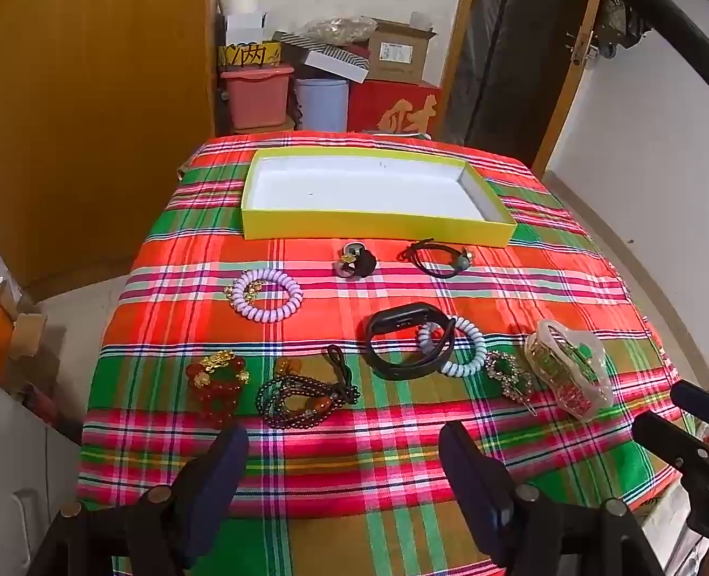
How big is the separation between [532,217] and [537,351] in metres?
0.265

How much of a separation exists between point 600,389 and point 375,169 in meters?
0.359

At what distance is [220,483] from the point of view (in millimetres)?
75

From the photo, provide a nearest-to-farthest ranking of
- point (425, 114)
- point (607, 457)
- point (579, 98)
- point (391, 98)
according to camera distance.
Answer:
point (607, 457), point (391, 98), point (425, 114), point (579, 98)

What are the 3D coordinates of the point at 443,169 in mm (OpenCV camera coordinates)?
(123, -169, 432)

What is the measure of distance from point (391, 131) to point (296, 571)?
55.45 inches

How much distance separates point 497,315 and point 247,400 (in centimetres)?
21.7

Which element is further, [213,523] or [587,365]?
[587,365]

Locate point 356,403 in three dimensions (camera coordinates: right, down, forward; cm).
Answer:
(0.1, 7.3, 20.3)

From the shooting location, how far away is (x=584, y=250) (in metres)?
0.385

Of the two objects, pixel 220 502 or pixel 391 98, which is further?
pixel 391 98

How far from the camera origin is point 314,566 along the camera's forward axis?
0.128 meters

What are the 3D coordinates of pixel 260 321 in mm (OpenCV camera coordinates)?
(-69, 23, 236)

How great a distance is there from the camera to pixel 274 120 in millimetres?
976

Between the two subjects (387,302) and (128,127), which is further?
(128,127)

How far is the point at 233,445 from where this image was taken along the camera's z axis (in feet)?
0.297

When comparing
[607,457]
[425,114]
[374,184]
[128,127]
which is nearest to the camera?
[607,457]

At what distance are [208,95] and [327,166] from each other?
504mm

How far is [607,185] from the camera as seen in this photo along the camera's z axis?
4.822ft

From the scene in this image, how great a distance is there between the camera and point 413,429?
0.635 ft

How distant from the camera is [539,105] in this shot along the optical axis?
5.403 feet

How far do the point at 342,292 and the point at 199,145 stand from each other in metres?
0.707

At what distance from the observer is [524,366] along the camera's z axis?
23.9cm
